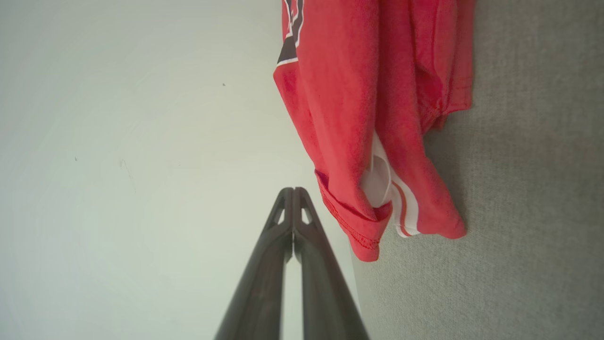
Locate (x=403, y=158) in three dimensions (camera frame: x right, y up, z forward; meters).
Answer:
(0.066, 0.007, 0.149)

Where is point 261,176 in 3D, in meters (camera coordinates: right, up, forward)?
(-0.104, -0.021, 0.615)

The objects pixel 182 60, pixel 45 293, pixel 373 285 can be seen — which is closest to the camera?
pixel 373 285

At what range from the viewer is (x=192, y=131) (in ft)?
1.871

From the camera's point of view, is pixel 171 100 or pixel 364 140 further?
pixel 171 100

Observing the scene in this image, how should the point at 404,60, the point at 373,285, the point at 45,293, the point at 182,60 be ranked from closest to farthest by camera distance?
the point at 404,60, the point at 373,285, the point at 182,60, the point at 45,293

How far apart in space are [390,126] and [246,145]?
48.6cm

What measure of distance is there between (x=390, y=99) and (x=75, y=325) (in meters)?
1.115

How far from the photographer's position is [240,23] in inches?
20.30

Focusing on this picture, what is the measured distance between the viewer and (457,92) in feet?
0.446

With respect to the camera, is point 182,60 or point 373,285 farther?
point 182,60

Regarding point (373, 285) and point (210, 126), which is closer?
point (373, 285)

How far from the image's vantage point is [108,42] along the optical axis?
51.4cm

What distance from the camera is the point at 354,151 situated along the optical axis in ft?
0.450

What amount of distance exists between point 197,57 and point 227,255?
0.526 m

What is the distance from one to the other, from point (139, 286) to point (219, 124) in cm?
55.7

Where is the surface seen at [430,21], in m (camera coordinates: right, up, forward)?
(0.071, 0.080, 0.124)

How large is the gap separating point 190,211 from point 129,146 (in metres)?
0.223

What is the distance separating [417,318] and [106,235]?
78.2 cm

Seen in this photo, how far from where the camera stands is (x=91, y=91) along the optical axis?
53.9 cm

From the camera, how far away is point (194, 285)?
27.24 inches

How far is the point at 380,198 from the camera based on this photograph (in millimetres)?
158

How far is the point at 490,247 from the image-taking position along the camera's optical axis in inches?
5.00
